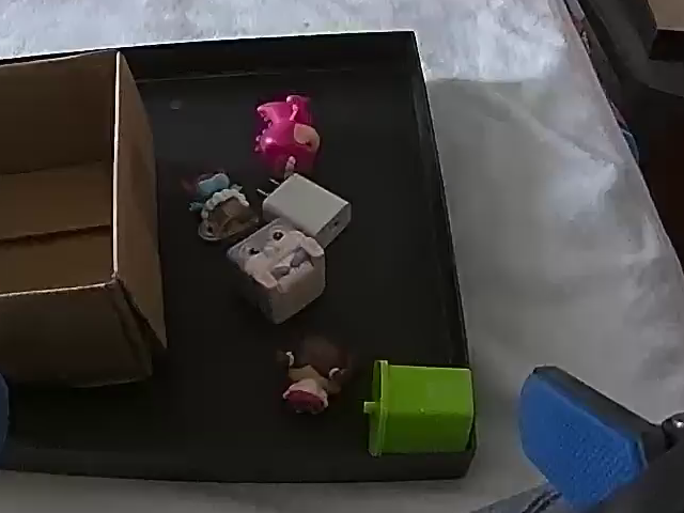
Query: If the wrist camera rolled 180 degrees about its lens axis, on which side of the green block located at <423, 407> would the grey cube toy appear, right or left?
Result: Right
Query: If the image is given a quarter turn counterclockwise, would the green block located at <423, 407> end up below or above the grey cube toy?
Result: Above
